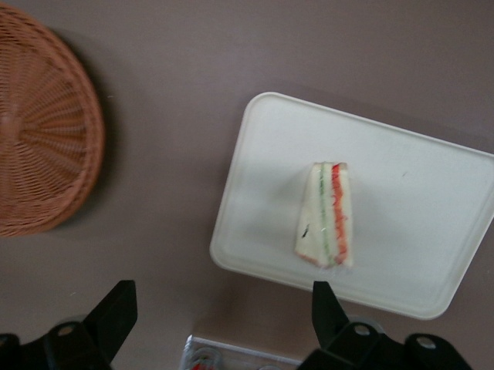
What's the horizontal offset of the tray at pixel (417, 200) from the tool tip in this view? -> right: 25.5 centimetres
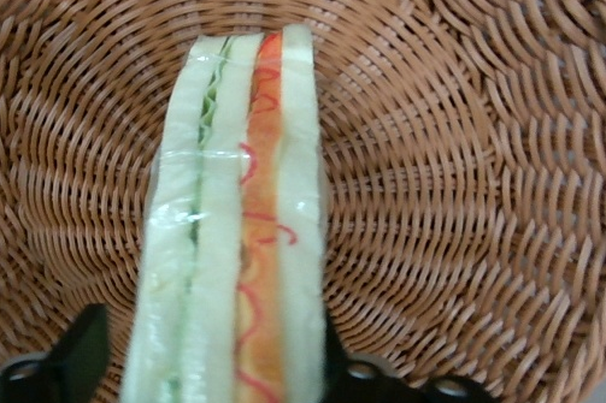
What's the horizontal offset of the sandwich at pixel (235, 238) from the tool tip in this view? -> right: 1.0 centimetres
